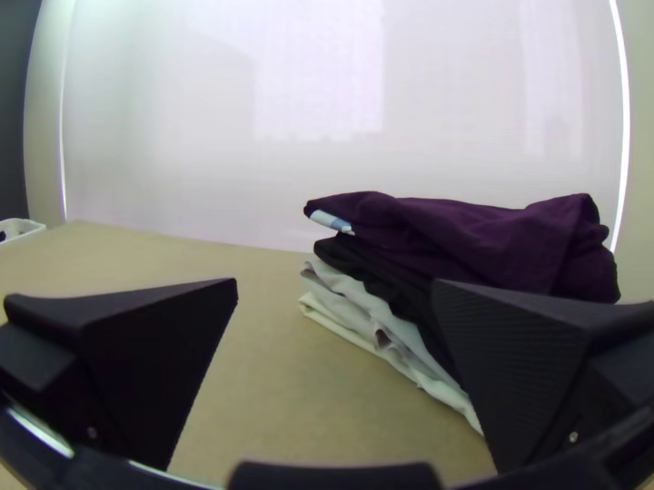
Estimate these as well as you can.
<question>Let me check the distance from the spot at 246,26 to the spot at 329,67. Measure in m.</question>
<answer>0.247</answer>
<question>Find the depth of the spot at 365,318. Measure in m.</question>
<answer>0.306</answer>
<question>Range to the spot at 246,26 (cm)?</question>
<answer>60.2</answer>
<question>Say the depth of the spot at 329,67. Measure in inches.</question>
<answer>23.6</answer>
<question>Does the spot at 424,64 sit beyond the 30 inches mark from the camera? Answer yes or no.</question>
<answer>no</answer>
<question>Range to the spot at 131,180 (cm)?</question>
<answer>81.2</answer>
